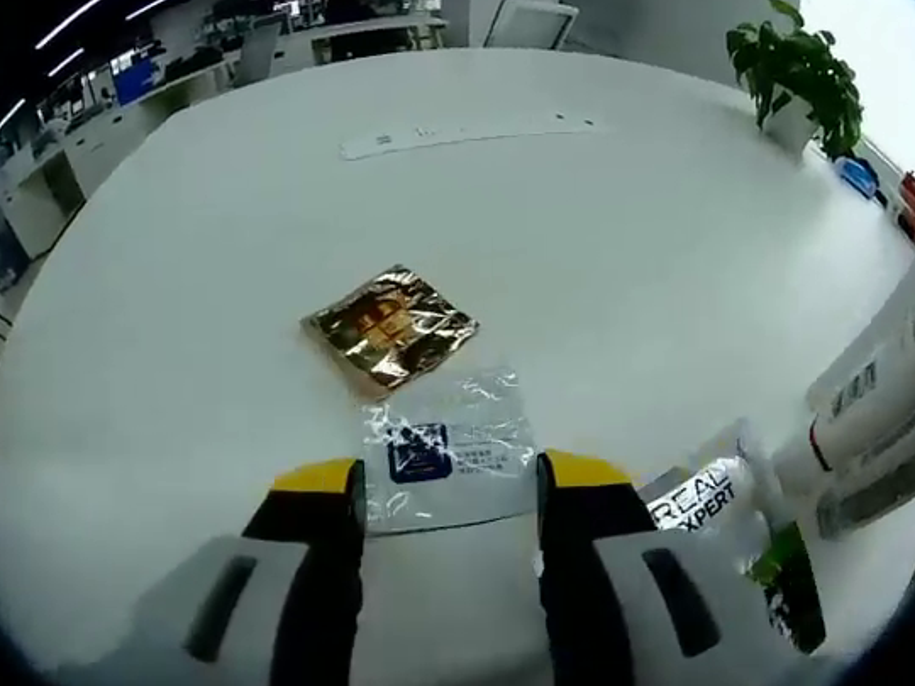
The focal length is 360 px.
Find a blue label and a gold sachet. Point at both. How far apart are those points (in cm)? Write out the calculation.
Blue label: at (439, 448), depth: about 12.8 cm
Gold sachet: at (392, 327), depth: about 16.6 cm
Difference in the image plane: about 4.9 cm
Depth difference = 16.6 - 12.8 = 3.8 cm
Distance = sqrt(difference in the image plane^2 + depth difference^2) = sqrt(4.9^2 + 3.8^2) = 6.2 cm
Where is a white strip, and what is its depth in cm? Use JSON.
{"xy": [463, 136], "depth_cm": 31.9}
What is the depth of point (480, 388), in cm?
14.6
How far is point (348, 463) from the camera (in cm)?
9.7
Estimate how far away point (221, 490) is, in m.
0.110
